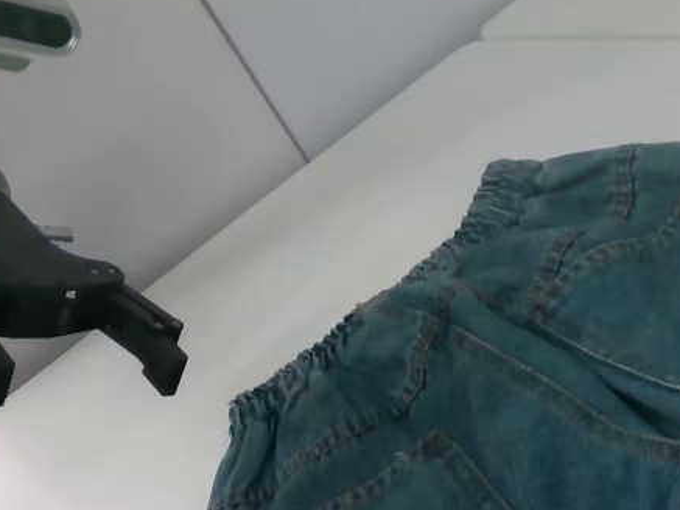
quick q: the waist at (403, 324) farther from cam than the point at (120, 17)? No
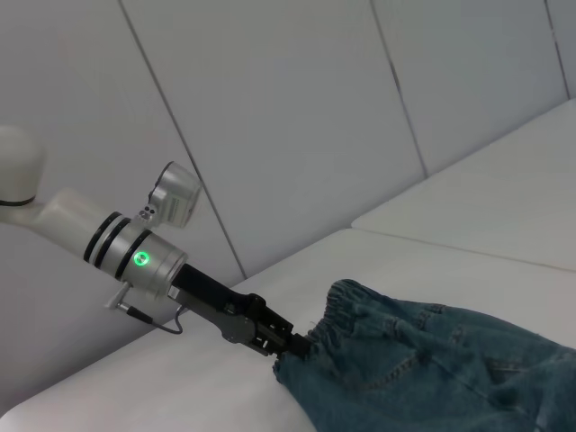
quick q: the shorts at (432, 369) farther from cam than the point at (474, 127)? No
